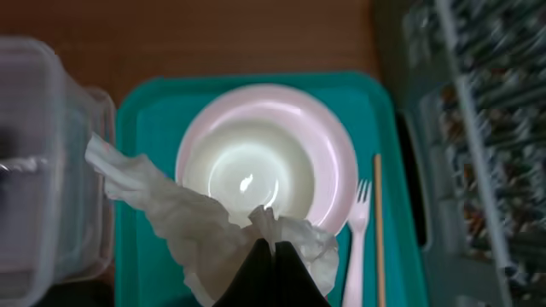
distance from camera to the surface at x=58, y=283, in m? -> 0.253 metres
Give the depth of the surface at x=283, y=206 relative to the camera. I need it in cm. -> 29.5 centimetres
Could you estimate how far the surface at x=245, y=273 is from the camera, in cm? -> 6.8 centimetres
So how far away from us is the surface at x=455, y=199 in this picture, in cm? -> 25.5 centimetres
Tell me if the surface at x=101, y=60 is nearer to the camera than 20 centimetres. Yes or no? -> no
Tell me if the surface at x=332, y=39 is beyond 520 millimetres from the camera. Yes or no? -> no
